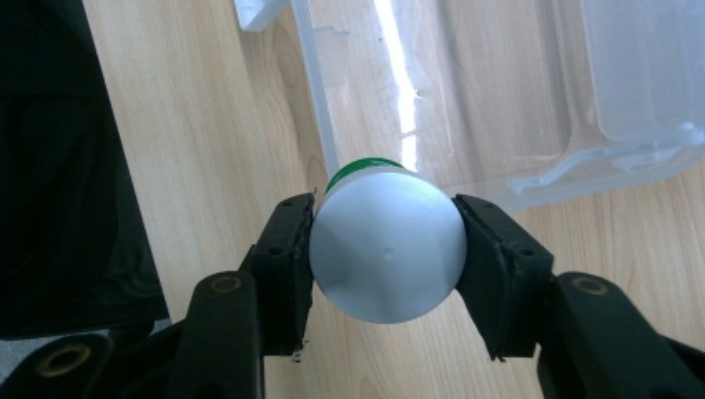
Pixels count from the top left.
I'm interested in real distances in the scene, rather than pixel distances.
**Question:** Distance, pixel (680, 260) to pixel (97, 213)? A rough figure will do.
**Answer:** 50 centimeters

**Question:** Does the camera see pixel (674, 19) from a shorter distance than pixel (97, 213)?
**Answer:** Yes

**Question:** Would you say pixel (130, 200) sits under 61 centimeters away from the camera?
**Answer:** Yes

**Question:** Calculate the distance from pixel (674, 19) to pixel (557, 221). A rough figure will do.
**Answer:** 17 centimeters

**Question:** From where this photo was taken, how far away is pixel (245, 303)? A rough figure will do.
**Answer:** 6 centimeters

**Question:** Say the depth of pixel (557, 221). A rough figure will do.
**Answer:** 28 centimeters

